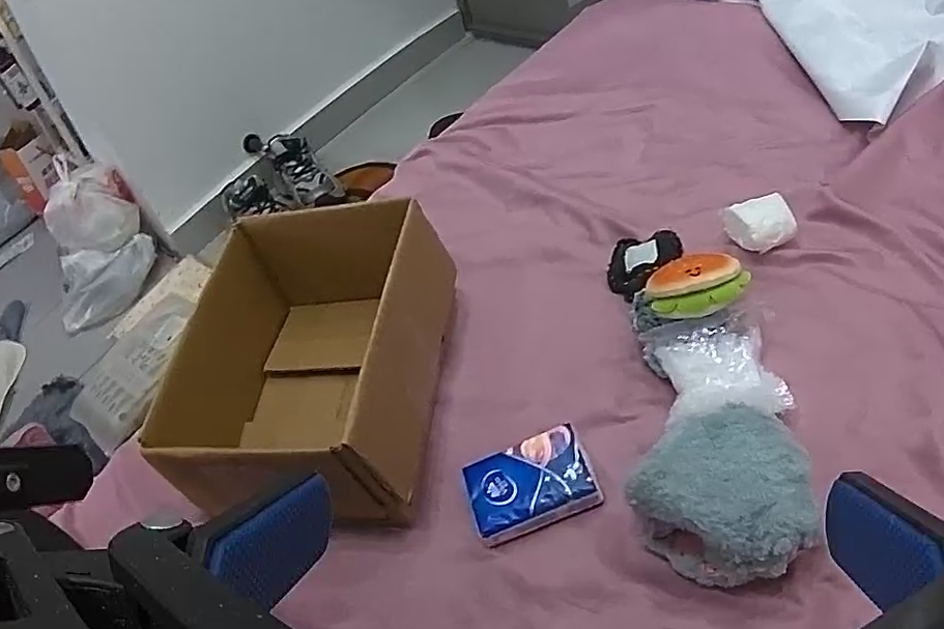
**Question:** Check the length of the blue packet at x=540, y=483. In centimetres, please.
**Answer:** I'd put the blue packet at x=540, y=483 at 7.0 cm.

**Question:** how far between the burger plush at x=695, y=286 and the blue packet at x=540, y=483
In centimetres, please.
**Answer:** Around 14.2 cm, point to point.

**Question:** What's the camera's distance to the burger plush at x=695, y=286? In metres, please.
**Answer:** Depth: 0.443 m.

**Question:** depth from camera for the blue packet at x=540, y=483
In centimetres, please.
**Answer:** 41.5 cm from the camera.

